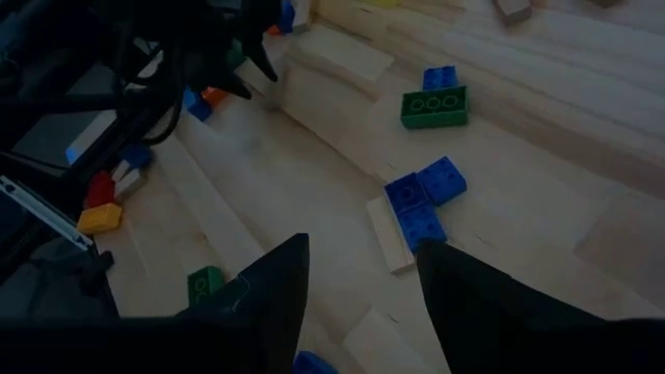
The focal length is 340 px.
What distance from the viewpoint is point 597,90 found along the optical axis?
0.298m

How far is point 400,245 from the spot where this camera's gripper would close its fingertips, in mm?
198

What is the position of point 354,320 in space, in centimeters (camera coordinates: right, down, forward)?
(1.7, 11.7, 30.1)

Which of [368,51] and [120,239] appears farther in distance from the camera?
[120,239]

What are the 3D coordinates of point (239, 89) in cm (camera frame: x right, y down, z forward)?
(-13.0, -13.3, 45.6)

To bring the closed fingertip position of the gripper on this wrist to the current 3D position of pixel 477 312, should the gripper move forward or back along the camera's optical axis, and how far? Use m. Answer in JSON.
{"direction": "back", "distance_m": 0.038}

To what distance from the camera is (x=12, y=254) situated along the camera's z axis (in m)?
0.562

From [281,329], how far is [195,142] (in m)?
0.491

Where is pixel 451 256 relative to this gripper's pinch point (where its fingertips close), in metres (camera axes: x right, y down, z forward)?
(0.019, -0.001, -0.022)

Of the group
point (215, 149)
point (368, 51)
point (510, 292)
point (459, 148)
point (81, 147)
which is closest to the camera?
point (510, 292)

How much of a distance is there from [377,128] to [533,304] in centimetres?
33.0

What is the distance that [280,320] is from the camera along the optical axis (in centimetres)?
7.0

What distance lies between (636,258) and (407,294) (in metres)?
0.166

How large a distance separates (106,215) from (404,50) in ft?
1.553

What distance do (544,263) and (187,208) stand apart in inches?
16.20

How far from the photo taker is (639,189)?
25.5cm

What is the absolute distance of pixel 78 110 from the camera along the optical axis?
1.639ft

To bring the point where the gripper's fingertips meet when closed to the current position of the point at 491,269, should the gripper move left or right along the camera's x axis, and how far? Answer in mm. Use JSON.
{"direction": "right", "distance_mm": 27}

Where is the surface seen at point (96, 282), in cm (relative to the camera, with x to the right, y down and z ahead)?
(-33.1, 12.9, 46.4)

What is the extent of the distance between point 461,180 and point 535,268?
0.090 m

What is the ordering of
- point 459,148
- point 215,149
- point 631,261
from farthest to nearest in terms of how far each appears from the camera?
point 215,149, point 459,148, point 631,261

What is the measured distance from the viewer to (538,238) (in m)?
0.269

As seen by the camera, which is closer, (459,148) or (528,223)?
(528,223)

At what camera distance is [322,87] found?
445 millimetres

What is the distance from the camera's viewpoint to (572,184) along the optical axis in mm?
275

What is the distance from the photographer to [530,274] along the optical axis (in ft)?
0.854

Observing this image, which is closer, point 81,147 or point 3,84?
point 81,147
